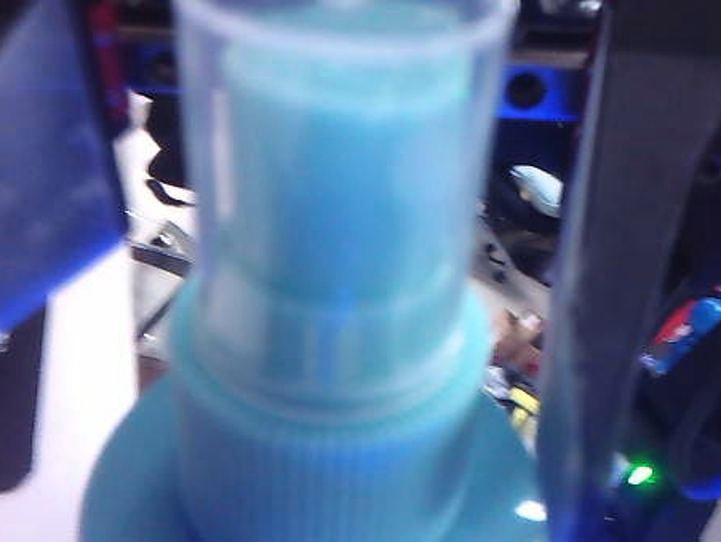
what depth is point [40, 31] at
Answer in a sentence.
It's 8.1 cm away.
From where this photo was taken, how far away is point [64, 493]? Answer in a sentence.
It's 28.6 cm away.
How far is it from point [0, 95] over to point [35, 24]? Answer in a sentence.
They're about 0.9 cm apart.
